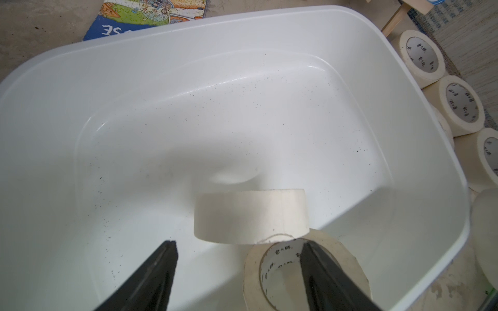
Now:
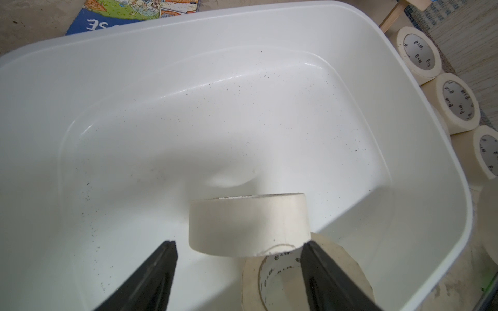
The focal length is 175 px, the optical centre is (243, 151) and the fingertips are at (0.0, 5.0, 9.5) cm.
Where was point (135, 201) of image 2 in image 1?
[144, 195]
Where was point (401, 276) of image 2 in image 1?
[399, 273]
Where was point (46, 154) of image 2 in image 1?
[64, 150]
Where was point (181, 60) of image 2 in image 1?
[187, 63]
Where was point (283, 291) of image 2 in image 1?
[283, 285]
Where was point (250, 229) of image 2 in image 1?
[251, 219]
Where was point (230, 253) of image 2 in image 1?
[233, 240]
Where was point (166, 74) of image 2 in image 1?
[173, 76]
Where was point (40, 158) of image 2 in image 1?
[58, 153]
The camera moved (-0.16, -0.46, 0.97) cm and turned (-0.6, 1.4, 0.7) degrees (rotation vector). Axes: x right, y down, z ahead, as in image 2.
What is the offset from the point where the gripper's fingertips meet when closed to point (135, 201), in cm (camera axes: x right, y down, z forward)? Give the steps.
In image 1: (144, 195)
Lens distortion: small
Corrected for the turn = (144, 195) rotated by (0.6, -1.4, -0.7) degrees = (139, 195)
Parallax in y = 195 - 201 = -6 px, too small to triangulate
Estimated depth ≈ 20.1 cm
Right of the camera ≈ -12.5 cm
Down from the camera ≈ 5.4 cm
Offset = (right, down, depth) - fingertips = (-12.5, 5.4, 20.1) - (0.0, 5.0, 9.5) = (-12.5, 0.4, 10.6) cm
Between the fingers? no
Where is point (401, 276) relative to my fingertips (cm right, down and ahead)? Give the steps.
In image 1: (399, 273)
Lens distortion: small
Corrected for the turn = (399, 273) rotated by (0.6, -1.4, -0.7) degrees = (392, 266)
Parallax in y = 266 - 276 = -10 px
Pixels from centre = 266 - 151 = 115 px
Depth = (focal length * move down - pixels from centre * move ahead) / parallax = (175 * (-0.46) - 115 * 0.97) / (-10) = (-80.5 - 111.55) / (-10) = -192.05 / (-10) = 19.2 cm
Right of the camera ≈ 17.4 cm
Down from the camera ≈ 12.9 cm
Offset = (right, down, depth) - fingertips = (17.4, 12.9, 19.2) - (0.0, 5.0, 9.5) = (17.4, 7.9, 9.7) cm
Between the fingers? no
